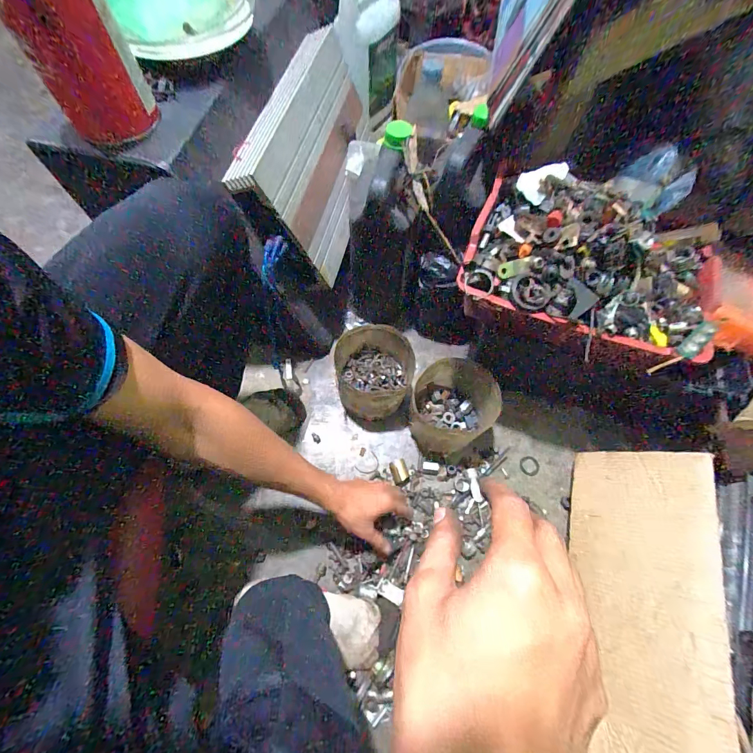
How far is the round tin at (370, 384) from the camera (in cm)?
71.0
